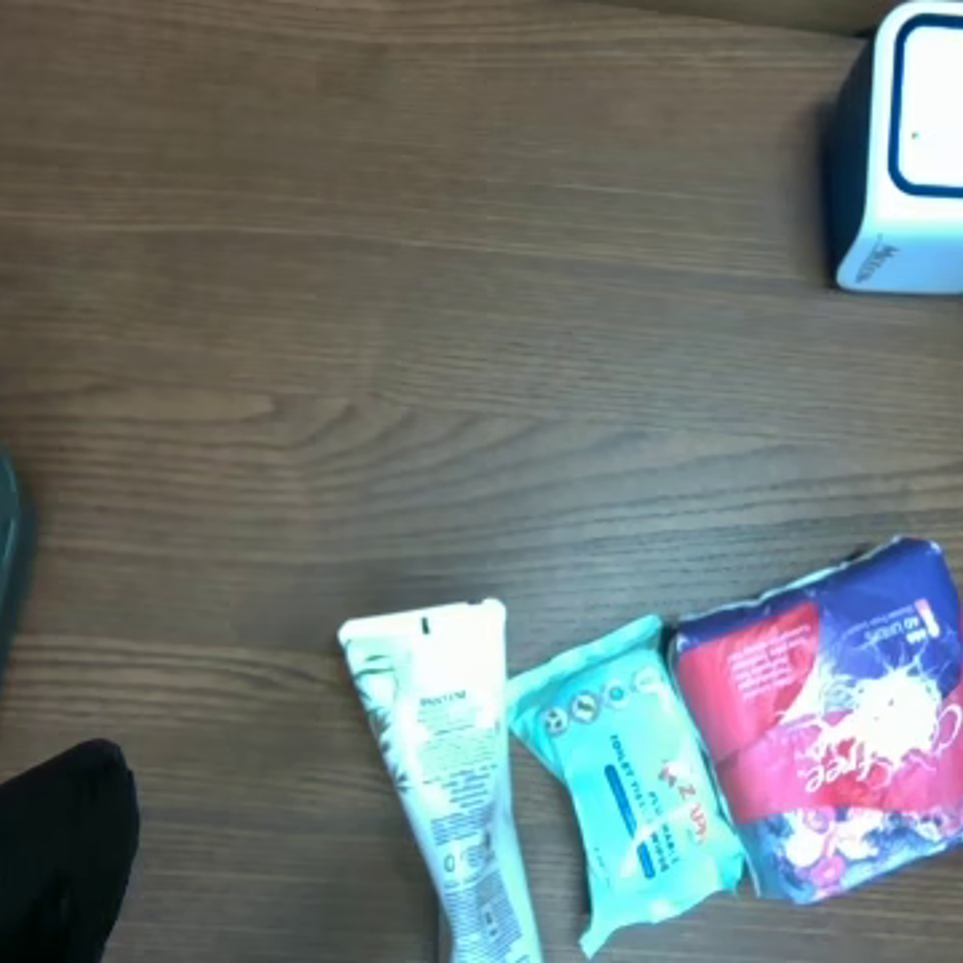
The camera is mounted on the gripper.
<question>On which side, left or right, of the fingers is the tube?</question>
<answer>left</answer>
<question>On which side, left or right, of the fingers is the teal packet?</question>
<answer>right</answer>
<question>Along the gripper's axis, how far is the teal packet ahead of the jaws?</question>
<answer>roughly 0.23 meters</answer>
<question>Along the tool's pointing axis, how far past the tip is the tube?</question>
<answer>roughly 0.24 meters</answer>
